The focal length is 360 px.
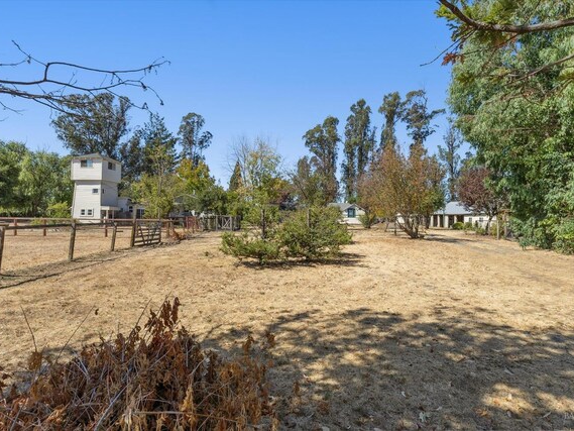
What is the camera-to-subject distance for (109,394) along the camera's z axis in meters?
1.76

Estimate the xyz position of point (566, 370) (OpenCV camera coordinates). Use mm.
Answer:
(2644, 1472, 3489)

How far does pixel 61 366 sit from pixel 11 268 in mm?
7920

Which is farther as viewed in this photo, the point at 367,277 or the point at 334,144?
the point at 334,144

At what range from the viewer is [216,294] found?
634cm

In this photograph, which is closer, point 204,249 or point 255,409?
point 255,409

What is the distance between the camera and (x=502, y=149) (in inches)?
616

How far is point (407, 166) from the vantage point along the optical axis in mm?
19625

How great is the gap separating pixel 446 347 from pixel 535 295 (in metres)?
3.93

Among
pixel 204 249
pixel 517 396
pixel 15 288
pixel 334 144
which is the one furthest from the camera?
pixel 334 144

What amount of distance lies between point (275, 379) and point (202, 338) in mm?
1252

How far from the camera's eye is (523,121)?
46.5ft

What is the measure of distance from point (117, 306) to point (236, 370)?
12.9 ft

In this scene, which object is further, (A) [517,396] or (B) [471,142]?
(B) [471,142]

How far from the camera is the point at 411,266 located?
402 inches

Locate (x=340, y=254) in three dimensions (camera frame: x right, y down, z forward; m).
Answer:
(1.66, 1.23, 11.28)

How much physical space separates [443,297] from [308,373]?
13.4ft

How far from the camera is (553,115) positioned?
13.8 meters

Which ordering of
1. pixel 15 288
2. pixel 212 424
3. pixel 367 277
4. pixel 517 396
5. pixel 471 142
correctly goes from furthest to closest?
pixel 471 142
pixel 367 277
pixel 15 288
pixel 517 396
pixel 212 424

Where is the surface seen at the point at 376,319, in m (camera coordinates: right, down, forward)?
(1.23, 1.43, 4.99)

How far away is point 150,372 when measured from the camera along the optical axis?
1.97m

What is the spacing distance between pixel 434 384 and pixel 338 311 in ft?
7.36

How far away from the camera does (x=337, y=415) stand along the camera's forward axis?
2.69 m
